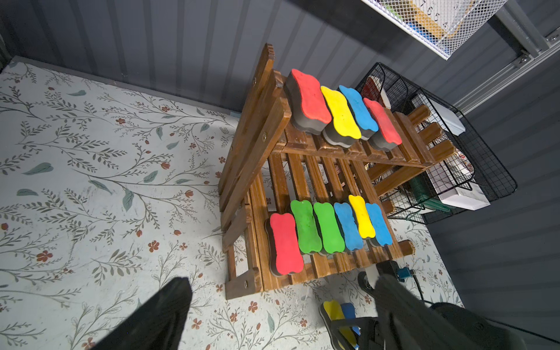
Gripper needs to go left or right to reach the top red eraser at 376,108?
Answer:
Right.
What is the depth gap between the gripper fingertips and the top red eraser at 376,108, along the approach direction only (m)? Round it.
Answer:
0.20 metres.
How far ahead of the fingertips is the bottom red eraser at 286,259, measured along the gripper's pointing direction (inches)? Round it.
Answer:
4 inches.
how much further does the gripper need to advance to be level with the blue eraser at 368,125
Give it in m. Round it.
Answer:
0.16 metres.
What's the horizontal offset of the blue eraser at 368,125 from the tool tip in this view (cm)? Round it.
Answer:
10 centimetres to the right.
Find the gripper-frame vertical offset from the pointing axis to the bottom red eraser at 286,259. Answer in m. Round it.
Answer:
0.10 metres down.
